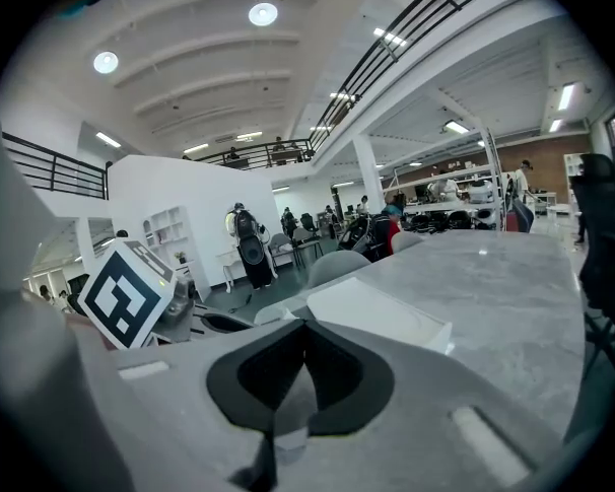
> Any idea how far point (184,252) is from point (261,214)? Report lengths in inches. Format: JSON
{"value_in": 70.3}
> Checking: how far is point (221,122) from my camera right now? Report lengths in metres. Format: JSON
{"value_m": 4.363}
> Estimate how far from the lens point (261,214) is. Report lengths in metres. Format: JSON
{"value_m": 3.114}
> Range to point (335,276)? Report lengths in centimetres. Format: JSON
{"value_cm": 65.0}
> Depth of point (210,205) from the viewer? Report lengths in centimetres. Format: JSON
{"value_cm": 274.3}
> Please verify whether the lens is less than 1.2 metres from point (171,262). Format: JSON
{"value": false}
